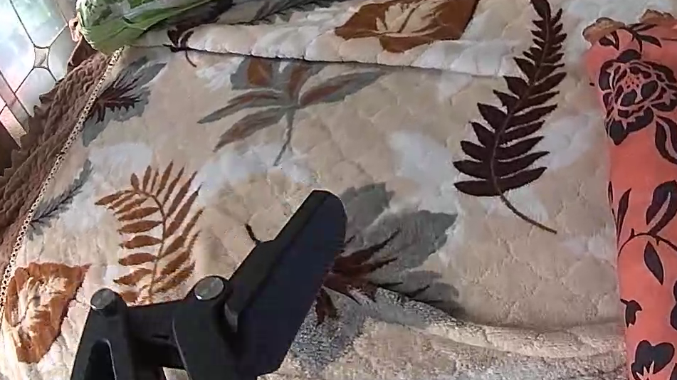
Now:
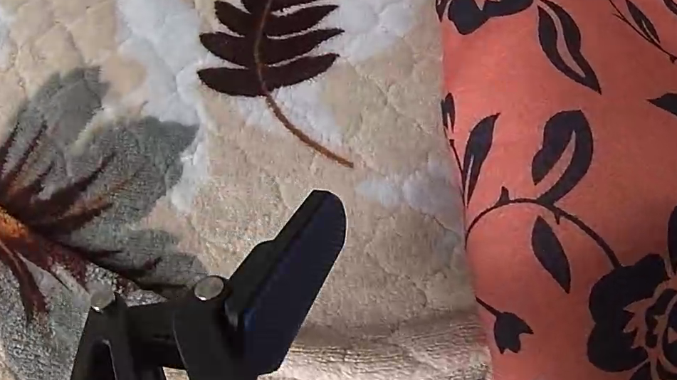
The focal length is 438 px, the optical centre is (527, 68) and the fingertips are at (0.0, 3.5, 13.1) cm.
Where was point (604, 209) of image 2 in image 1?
out of view
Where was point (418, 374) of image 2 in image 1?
[582, 351]
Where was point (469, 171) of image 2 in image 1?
[618, 224]
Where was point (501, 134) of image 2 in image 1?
[632, 199]
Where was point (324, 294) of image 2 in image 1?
[532, 305]
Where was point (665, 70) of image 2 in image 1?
out of view
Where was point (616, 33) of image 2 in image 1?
out of view
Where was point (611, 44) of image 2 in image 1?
out of view
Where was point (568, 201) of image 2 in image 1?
[664, 232]
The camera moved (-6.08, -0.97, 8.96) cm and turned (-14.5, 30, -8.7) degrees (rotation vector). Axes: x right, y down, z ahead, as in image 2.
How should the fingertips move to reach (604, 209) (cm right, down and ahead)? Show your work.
Match in image 1: out of view, so can't triangulate
Depth ≈ 11.5 cm
Right of the camera ≈ 2.1 cm
Down from the camera ≈ 3.9 cm
From the fingertips = (right, down, depth) − fingertips = (2.1, 3.9, 11.5) − (0.0, 3.5, 13.1) = (2.1, 0.4, -1.6) cm
Between the fingers? maybe
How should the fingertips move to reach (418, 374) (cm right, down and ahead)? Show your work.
Match in image 1: (582, 351)
Lens distortion: noticeable, but triangulation still works here
Corrected for the turn = (582, 351) rotated by (14.5, -30, 8.7) degrees = (314, 218)
Disparity in y = 218 − 374 = -156 px
Pixels from centre = 218 − 68 = 150 px
Depth = (focal length × move down − pixels from centre × move ahead) / disparity = (438 × (-0.97) − 150 × 8.96) / (-156) = (-424.86 − 1344) / (-156) = -1768.86 / (-156) = 11.3 cm
Right of the camera ≈ -3.5 cm
Down from the camera ≈ 9.9 cm
From the fingertips = (right, down, depth) − fingertips = (-3.5, 9.9, 11.3) − (0.0, 3.5, 13.1) = (-3.5, 6.4, -1.8) cm
Between the fingers? no
